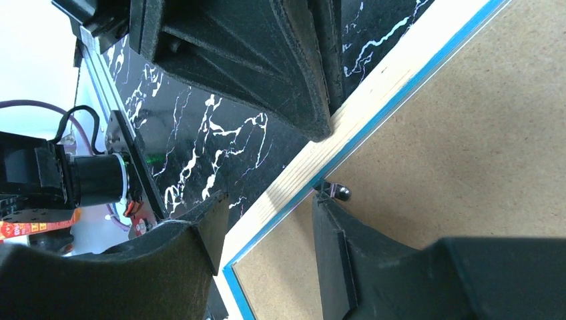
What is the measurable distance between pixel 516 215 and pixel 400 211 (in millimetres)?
40

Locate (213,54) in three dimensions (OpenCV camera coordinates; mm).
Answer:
(-28, -43, 113)

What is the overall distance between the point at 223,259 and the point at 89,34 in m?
0.160

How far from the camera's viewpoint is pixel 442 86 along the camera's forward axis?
4.30 inches

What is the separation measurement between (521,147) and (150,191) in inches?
13.35

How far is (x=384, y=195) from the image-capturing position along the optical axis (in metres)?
0.128

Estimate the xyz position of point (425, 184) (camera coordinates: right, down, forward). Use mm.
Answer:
(57, 9, 116)

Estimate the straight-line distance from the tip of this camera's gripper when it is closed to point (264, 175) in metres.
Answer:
0.050

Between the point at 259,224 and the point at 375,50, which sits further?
the point at 259,224

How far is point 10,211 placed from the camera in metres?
0.269

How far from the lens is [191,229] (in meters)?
0.092

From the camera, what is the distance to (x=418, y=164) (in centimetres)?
11.7

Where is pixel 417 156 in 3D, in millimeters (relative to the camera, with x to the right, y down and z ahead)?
(54, -3, 117)

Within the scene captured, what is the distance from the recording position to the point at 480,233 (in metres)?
0.104

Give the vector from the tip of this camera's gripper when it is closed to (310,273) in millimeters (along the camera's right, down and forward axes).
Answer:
(23, 44, 12)

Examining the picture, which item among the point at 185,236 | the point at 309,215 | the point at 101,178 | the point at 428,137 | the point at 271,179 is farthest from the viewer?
the point at 101,178

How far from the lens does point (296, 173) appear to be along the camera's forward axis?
0.152 m

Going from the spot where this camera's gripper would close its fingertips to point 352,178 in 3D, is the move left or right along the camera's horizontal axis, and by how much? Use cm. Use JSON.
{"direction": "right", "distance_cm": 4.1}

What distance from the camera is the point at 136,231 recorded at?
1.186 ft

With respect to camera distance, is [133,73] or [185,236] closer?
[185,236]

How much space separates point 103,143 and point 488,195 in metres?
0.494

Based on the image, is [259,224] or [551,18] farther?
[259,224]

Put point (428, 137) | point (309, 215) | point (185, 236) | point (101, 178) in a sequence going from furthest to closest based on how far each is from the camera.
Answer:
point (101, 178), point (309, 215), point (428, 137), point (185, 236)

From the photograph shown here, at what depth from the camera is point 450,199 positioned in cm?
11.0

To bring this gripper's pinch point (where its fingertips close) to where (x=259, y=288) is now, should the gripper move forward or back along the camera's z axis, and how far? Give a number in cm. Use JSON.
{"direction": "forward", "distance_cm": 4.4}

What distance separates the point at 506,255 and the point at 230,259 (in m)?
0.190

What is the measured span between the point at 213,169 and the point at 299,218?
0.106 metres
